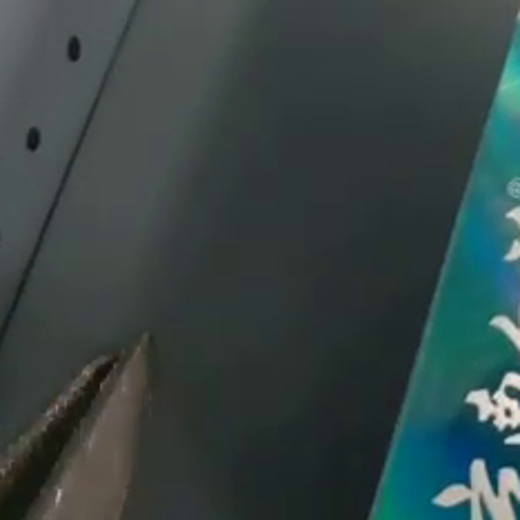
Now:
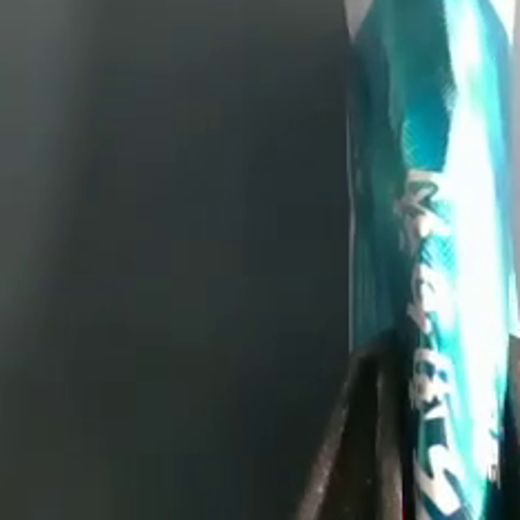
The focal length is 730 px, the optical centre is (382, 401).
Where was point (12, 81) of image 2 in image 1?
[239, 64]
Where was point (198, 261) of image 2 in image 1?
[420, 292]
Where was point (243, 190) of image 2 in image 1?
hidden
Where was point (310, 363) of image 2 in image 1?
out of view
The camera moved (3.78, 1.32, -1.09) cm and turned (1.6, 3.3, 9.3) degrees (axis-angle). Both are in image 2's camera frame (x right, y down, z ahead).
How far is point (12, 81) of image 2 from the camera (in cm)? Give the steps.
Match in image 1: (239, 64)
Lens distortion: small
With the camera's turn undone = (239, 64) rotated by (-1.6, -3.3, -9.3) degrees = (146, 114)
Disparity in x = 146 - 12 = 134 px
Pixels from centre = 146 - 382 = -236 px
Depth = (focal length · move right - pixels from centre · move ahead) / disparity = (730 · 3.78 - (-236) · (-1.09)) / 134 = (2759.4 - 257.24) / 134 = 2502.16 / 134 = 18.7 cm
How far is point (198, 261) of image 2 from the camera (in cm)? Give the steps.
Match in image 1: (420, 292)
Lens distortion: small
With the camera's turn undone = (420, 292) rotated by (-1.6, -3.3, -9.3) degrees = (362, 311)
Disparity in x = 362 - 198 = 164 px
Pixels from centre = 362 - 382 = -20 px
Depth = (focal length · move right - pixels from centre · move ahead) / disparity = (730 · 3.78 - (-20) · (-1.09)) / 164 = (2759.4 - 21.8) / 164 = 2737.6 / 164 = 16.7 cm
